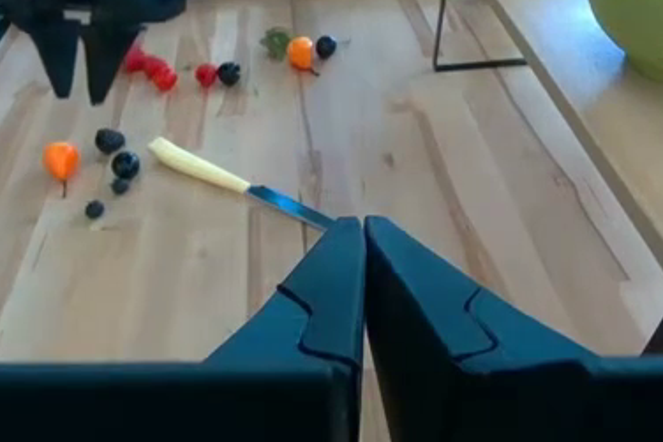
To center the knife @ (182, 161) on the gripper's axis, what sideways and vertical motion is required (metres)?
left: 0.132m, down: 0.132m
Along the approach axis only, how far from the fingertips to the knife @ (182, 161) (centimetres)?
37.9cm
